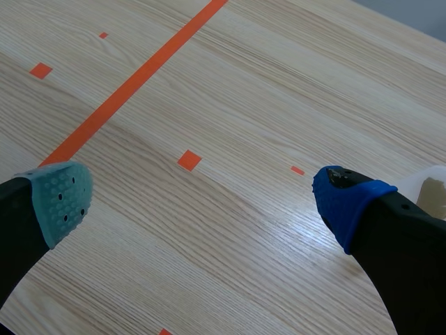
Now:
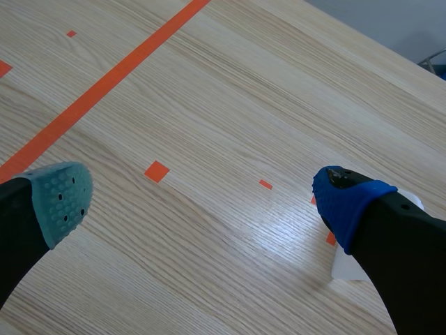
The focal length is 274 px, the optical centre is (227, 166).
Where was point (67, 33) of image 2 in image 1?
[100, 35]
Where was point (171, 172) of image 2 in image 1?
[203, 161]
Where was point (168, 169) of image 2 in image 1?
[201, 158]
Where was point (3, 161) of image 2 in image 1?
[47, 154]
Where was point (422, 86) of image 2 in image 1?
out of view
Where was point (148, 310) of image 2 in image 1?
[186, 294]
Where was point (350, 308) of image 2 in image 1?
hidden
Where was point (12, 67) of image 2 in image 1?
[52, 68]
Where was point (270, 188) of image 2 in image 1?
[302, 174]
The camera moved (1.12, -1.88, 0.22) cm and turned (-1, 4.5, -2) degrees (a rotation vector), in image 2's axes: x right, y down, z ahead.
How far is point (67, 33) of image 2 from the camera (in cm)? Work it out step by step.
In image 1: (100, 35)
Lens distortion: small
Without the rotation = (100, 35) rotated by (1, -4.5, 2) degrees = (77, 19)
Disparity in y = 19 - 33 = -14 px
Pixels from centre = 19 - 166 = -147 px
Depth = (focal length * move down - pixels from centre * move ahead) / disparity = (274 * (-1.88) - (-147) * 0.22) / (-14) = (-515.12 - (-32.34)) / (-14) = -482.78 / (-14) = 34.5 cm
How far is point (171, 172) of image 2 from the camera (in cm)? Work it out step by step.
In image 1: (203, 161)
Lens distortion: small
Without the rotation = (203, 161) rotated by (1, -4.5, 2) degrees = (181, 155)
Disparity in y = 155 - 172 = -17 px
Pixels from centre = 155 - 166 = -11 px
Depth = (focal length * move down - pixels from centre * move ahead) / disparity = (274 * (-1.88) - (-11) * 0.22) / (-17) = (-515.12 - (-2.42)) / (-17) = -512.7 / (-17) = 30.2 cm
